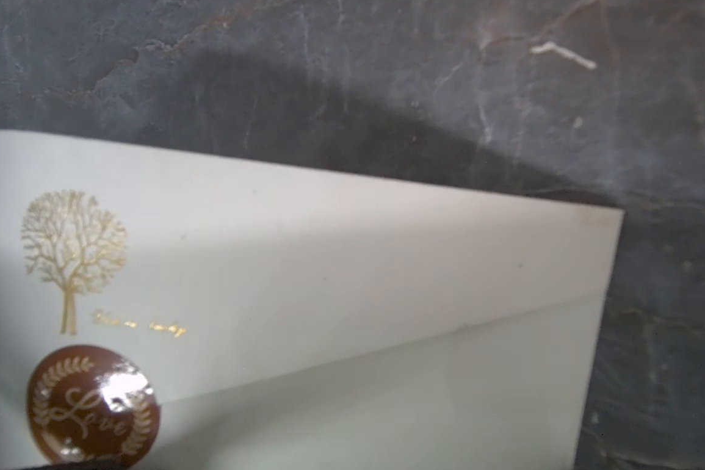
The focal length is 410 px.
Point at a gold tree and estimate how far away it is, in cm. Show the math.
Position in the image: (71, 235)
Endpoints: (22, 226), (105, 284)
Size in pixels = √((105 − 22)² + (284 − 226)²) = 101 px
Real size ≈ 2.3 cm
Distance = focal length × real size ÷ size in pixels = 410 × 2.3 ÷ 101 = 9.3 cm
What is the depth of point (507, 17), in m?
0.10
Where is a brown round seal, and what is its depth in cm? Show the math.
Position in the image: (91, 397)
Endpoints: (28, 400), (159, 410)
Size in pixels = √((159 − 28)² + (410 − 400)²) = 131 px
Real size ≈ 3.0 cm
Distance = focal length × real size ÷ size in pixels = 410 × 3.0 ÷ 131 = 9.4 cm
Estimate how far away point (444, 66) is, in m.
0.11
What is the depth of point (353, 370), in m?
0.10
